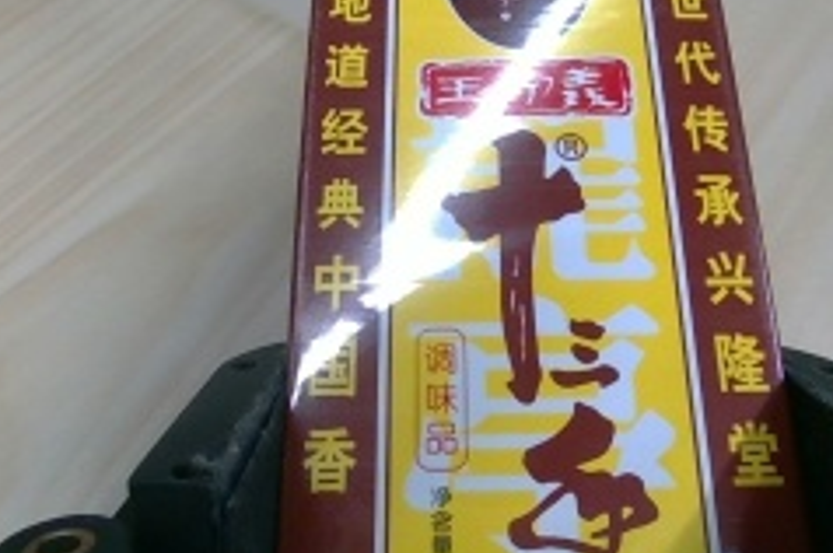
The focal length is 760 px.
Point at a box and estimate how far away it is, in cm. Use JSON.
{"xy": [540, 495], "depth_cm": 7.6}
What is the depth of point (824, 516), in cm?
7.5
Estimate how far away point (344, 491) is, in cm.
7.6
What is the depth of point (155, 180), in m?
0.175
